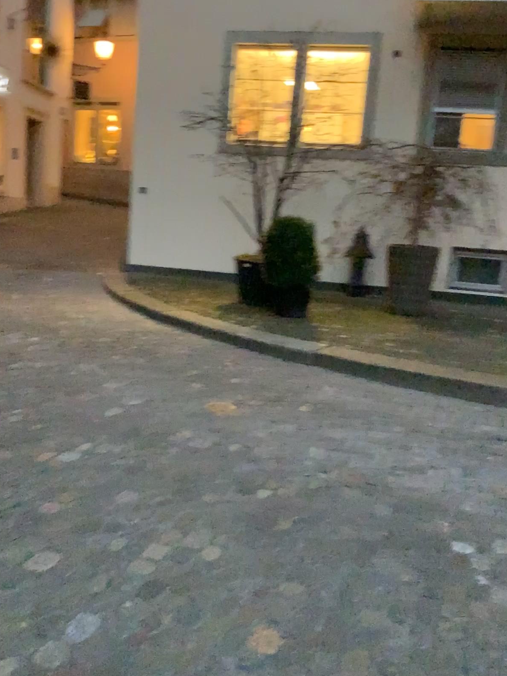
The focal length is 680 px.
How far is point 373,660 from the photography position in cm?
191

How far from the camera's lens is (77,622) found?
1967 millimetres

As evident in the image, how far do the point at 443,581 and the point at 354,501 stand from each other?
2.08 ft

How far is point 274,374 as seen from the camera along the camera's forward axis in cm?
494

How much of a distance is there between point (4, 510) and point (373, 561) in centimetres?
140

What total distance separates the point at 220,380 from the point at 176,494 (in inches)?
71.7

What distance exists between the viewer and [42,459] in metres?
3.07

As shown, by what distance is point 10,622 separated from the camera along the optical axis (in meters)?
1.94

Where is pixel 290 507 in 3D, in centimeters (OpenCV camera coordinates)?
(16, 71, 282)

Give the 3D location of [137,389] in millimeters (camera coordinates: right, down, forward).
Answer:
(-724, 327, 4225)

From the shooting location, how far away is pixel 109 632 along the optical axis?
6.35 ft

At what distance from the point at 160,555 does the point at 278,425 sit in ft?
5.03

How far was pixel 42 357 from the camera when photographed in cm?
485

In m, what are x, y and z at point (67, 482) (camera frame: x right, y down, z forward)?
(-0.79, 0.61, 2.87)

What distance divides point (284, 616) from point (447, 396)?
315cm

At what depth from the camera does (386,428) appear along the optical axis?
393 cm

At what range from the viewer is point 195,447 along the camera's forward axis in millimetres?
3371
